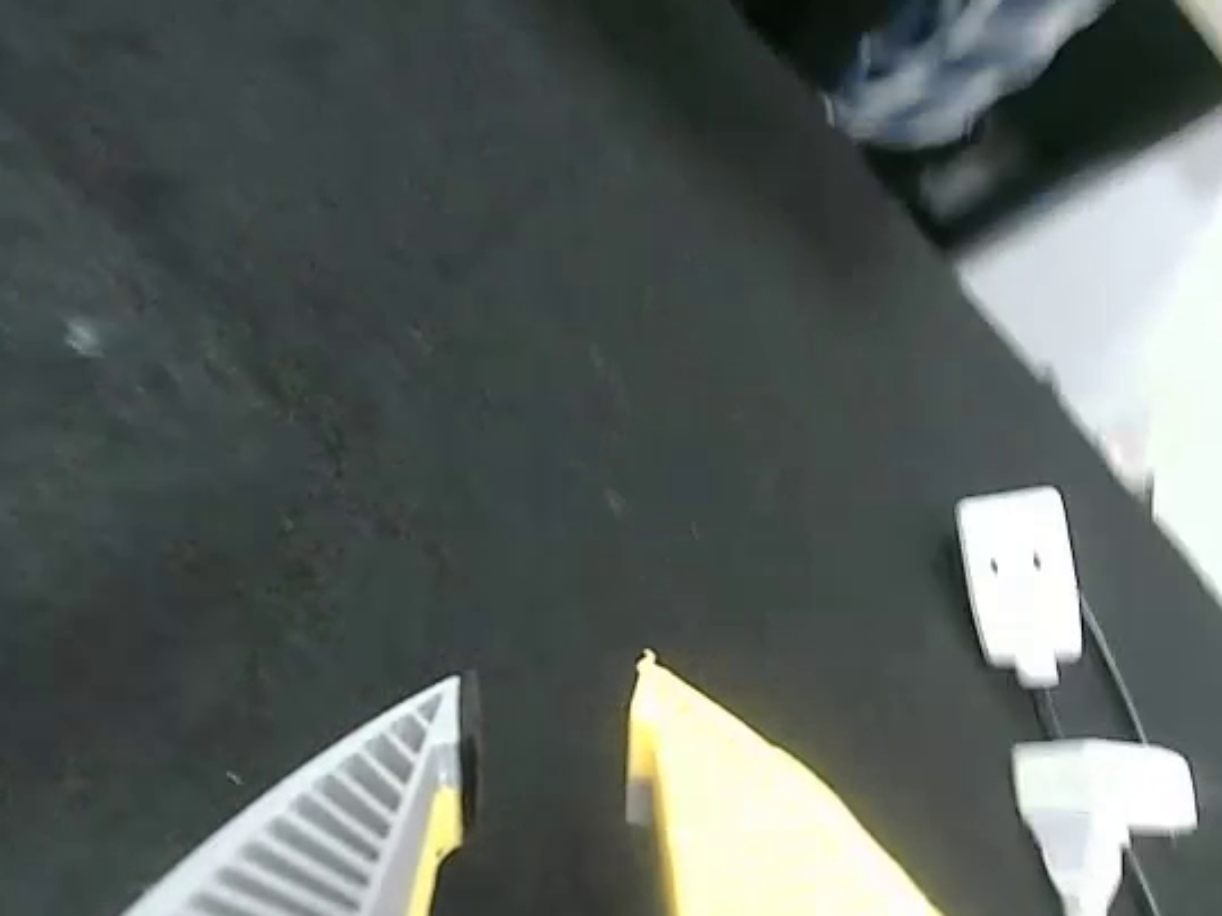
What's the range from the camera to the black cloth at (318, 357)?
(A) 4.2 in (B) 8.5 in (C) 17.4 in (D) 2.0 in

B

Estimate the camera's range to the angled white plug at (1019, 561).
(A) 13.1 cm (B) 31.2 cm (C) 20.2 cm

B

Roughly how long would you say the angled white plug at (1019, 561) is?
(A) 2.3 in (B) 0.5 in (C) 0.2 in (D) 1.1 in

A

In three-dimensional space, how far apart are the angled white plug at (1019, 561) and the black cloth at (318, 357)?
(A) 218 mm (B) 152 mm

A

